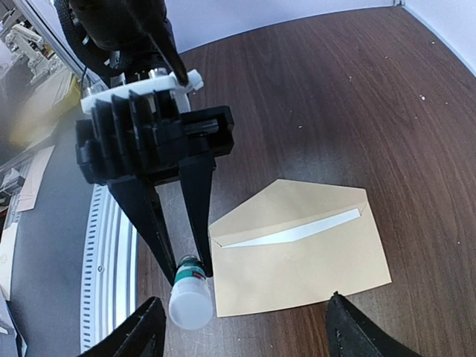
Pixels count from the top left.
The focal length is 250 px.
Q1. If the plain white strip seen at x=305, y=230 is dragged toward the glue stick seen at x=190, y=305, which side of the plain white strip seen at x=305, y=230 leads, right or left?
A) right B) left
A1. B) left

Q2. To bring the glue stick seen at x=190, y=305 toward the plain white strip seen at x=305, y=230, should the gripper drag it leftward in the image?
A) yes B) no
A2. B) no

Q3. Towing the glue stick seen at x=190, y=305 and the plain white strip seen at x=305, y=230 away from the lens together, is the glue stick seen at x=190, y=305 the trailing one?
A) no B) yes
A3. B) yes

